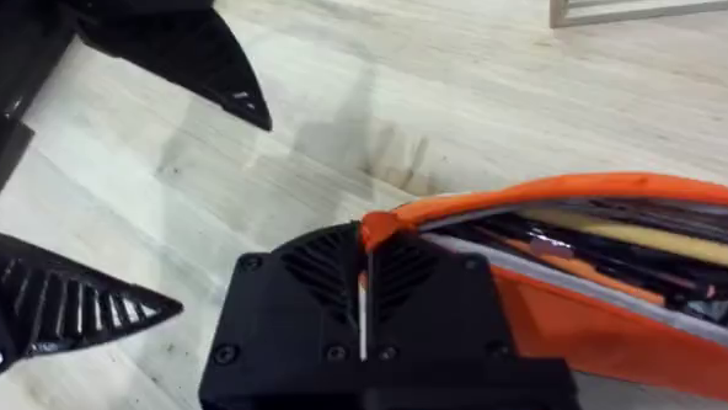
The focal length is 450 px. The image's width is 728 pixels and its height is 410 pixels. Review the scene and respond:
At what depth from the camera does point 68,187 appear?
0.473 meters

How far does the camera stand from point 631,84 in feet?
1.008

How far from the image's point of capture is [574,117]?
0.314m

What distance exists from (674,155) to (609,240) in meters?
0.122

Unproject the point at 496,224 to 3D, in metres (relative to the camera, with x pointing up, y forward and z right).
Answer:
(-0.009, 0.212, 0.062)

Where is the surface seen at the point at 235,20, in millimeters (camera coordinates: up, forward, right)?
(193, 463, -134)

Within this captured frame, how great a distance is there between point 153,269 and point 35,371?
149 millimetres

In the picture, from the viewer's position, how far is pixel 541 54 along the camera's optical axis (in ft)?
1.102

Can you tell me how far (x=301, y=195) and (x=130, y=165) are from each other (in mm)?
203

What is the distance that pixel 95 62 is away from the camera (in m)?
0.524

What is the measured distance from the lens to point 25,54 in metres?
0.174

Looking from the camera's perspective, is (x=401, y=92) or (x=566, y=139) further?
(x=401, y=92)

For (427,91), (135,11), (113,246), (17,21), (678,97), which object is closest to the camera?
(17,21)

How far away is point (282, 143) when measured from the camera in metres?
0.394

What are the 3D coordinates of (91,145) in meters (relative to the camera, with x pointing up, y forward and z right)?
(0.064, 0.481, -0.294)

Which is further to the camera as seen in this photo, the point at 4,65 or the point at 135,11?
the point at 135,11

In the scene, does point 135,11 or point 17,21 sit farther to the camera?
point 135,11

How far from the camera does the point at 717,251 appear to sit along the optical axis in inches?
7.85

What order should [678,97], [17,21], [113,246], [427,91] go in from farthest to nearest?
[113,246]
[427,91]
[678,97]
[17,21]

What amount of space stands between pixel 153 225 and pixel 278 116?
0.510 ft

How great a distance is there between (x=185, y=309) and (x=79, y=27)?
0.821 ft

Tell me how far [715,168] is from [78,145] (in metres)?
0.570

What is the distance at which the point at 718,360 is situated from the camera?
7.89 inches
